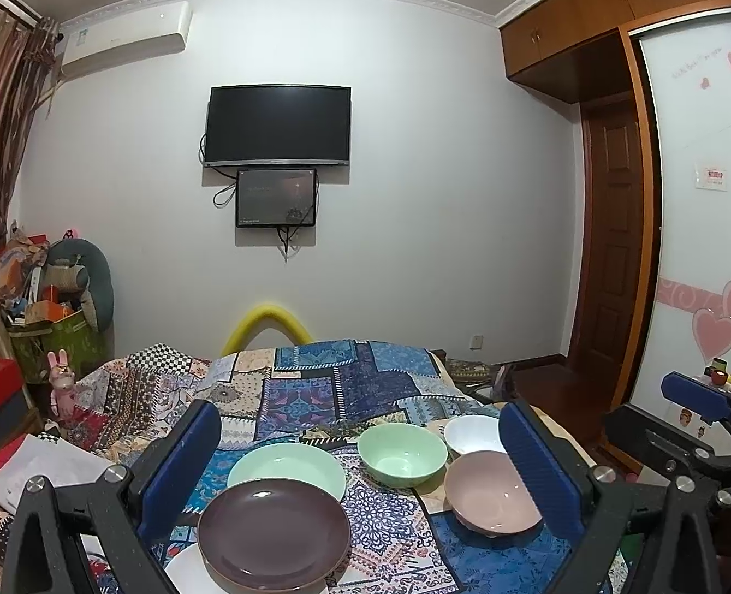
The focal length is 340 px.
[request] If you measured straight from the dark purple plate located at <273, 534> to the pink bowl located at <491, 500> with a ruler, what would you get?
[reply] About 31.7 centimeters.
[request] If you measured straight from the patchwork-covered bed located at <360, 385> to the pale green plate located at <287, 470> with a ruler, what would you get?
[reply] About 41.5 centimeters.
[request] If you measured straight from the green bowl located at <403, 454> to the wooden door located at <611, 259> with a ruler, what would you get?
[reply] About 209.0 centimeters.
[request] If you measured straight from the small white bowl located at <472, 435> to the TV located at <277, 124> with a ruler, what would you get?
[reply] About 155.1 centimeters.
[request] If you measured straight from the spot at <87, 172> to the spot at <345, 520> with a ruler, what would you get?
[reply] About 202.2 centimeters.
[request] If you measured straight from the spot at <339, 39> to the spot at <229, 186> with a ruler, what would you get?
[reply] About 104.6 centimeters.
